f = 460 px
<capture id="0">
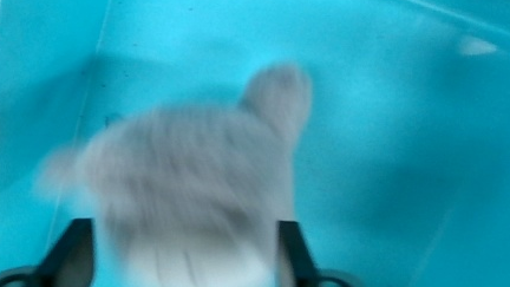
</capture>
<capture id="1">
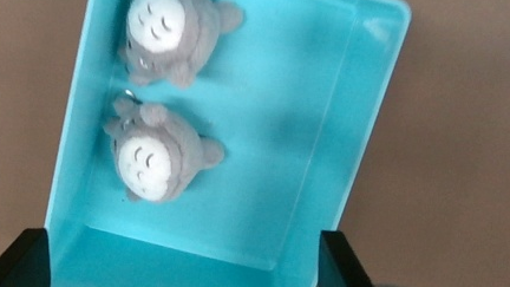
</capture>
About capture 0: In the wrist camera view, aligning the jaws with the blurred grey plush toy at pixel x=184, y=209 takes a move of 0.0 cm right and 1.6 cm up.
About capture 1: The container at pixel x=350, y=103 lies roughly 28.6 cm from the fingertips.
